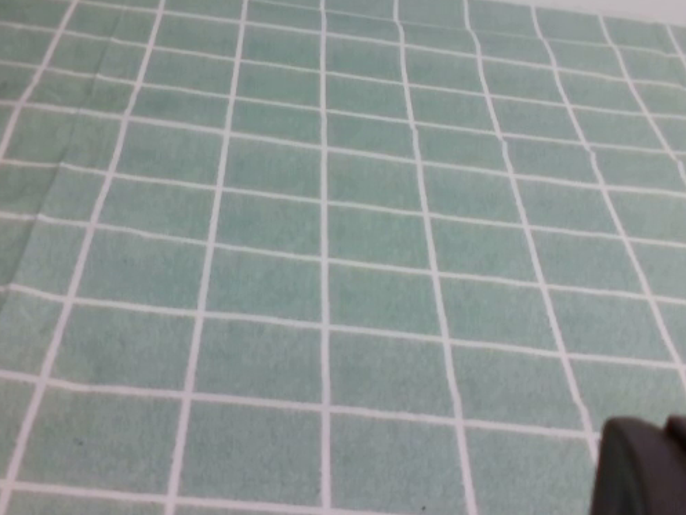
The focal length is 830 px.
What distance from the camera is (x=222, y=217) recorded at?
363mm

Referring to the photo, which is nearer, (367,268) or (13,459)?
(13,459)

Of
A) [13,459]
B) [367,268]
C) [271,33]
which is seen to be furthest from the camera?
[271,33]

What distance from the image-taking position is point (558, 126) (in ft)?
1.568

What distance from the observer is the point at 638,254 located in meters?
0.402

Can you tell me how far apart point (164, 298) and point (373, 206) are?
4.56 inches

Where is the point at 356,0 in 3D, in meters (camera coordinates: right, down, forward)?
(0.009, -0.172, 0.557)

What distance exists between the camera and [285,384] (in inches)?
11.87

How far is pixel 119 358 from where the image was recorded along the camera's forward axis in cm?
29.5

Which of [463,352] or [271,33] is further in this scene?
[271,33]

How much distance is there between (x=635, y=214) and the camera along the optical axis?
42.6cm

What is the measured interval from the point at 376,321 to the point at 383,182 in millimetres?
95

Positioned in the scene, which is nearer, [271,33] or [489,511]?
[489,511]

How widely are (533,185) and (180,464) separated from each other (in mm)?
242

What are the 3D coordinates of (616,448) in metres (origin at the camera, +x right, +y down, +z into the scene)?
(0.035, 0.024, 0.108)

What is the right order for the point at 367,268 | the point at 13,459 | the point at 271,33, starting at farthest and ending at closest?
the point at 271,33
the point at 367,268
the point at 13,459

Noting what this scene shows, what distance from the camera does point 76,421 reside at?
0.273 meters

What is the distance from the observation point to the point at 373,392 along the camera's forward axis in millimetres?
308

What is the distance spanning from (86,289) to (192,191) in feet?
0.252

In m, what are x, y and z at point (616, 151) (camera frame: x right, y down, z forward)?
(0.151, -0.059, 0.468)

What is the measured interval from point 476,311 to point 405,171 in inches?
3.79

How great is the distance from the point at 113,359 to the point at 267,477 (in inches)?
2.75

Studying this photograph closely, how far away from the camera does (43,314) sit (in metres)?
0.303
